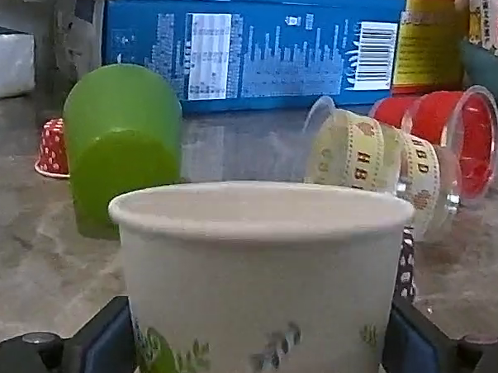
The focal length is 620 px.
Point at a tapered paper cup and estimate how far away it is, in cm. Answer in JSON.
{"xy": [258, 326], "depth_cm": 10.8}
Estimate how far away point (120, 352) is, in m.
0.118
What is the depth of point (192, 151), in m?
0.447
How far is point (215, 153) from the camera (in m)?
0.445
